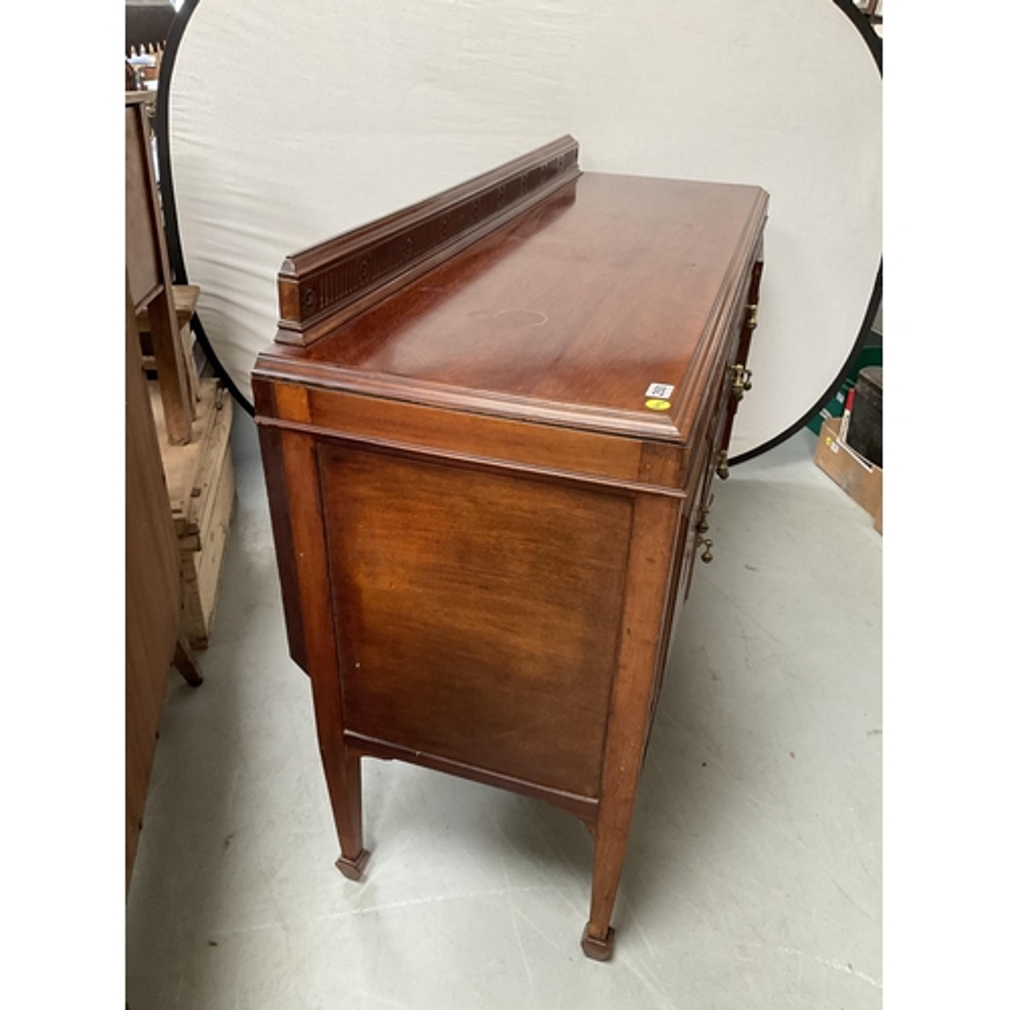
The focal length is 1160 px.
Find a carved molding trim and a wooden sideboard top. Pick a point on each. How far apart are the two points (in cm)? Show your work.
Carved molding trim: at (411, 243), depth ~ 195.8 cm
Wooden sideboard top: at (556, 308), depth ~ 185.1 cm
Difference in the image plane ~ 27.1 cm
Depth difference = 195.8 - 185.1 = 10.7 cm
Distance = sqrt(difference in the image plane**2 + depth difference**2) = sqrt(27.1**2 + 10.7**2) = 29.1 cm
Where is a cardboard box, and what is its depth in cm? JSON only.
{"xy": [851, 471], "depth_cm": 359.4}
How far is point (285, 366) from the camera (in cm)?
160.8
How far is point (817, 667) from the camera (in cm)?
278.5
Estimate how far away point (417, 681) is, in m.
1.857
